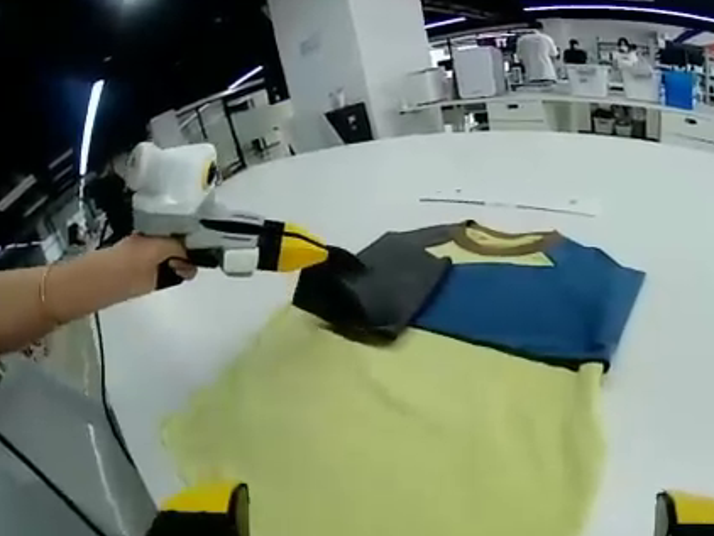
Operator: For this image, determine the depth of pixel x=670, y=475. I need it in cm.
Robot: 12 centimeters
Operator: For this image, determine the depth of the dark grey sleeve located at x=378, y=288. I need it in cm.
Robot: 38 centimeters
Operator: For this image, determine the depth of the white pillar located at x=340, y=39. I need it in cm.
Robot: 263 centimeters
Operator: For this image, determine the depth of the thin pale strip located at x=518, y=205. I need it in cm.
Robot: 49 centimeters
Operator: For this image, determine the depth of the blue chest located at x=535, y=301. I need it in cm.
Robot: 29 centimeters
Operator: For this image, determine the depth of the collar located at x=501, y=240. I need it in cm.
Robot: 40 centimeters
